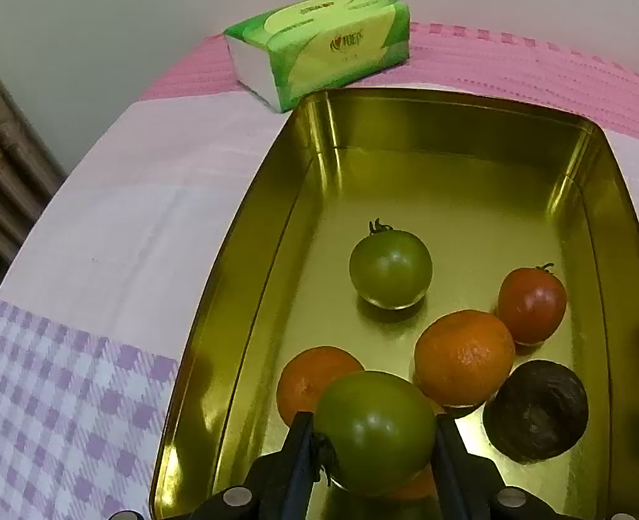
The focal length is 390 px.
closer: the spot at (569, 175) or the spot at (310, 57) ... The spot at (569, 175)
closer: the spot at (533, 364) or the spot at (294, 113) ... The spot at (533, 364)
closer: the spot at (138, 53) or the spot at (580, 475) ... The spot at (580, 475)
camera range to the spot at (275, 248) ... 201 mm
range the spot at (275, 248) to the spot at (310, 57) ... 165 mm
